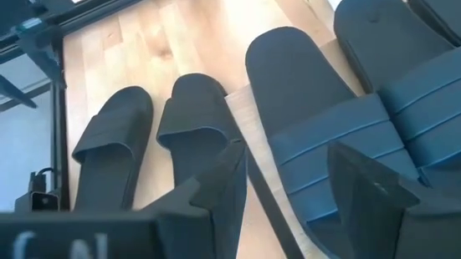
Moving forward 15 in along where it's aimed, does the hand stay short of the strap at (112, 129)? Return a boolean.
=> False
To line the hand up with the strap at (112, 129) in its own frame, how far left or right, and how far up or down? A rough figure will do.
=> Left: 25 cm; down: 12 cm.
